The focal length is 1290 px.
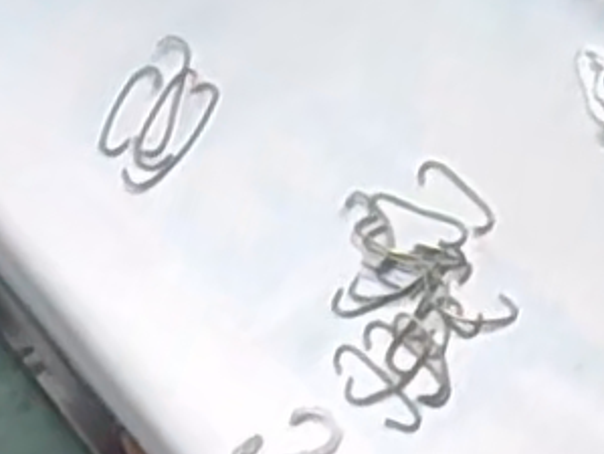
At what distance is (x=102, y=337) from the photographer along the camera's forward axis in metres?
0.44

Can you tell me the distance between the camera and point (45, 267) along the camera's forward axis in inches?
17.71

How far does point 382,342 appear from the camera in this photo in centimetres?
43.2

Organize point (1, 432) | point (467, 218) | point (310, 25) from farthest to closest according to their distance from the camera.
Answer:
point (1, 432) → point (310, 25) → point (467, 218)

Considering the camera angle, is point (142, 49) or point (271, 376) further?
point (142, 49)

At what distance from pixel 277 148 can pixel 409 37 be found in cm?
7.2

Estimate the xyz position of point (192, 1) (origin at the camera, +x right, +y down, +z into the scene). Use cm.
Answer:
(-4.4, -9.1, 51.0)

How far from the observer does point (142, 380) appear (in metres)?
0.43

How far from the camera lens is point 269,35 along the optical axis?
0.50 metres

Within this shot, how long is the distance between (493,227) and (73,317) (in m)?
0.15

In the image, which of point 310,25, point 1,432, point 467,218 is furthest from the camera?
point 1,432

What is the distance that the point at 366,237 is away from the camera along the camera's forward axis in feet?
1.48

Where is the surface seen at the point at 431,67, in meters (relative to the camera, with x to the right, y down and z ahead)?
(0.050, -0.061, 0.490)

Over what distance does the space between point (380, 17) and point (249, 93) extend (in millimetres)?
63

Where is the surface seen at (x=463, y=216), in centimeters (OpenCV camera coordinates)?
(5.7, -0.4, 45.4)

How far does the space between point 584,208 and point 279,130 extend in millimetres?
115

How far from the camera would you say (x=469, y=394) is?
1.380ft

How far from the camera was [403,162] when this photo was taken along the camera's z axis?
18.38 inches

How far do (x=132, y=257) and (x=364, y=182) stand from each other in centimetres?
8.7

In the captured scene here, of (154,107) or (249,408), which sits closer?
(249,408)

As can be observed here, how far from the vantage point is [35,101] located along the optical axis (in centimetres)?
48.8

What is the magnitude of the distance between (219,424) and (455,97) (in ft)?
0.50
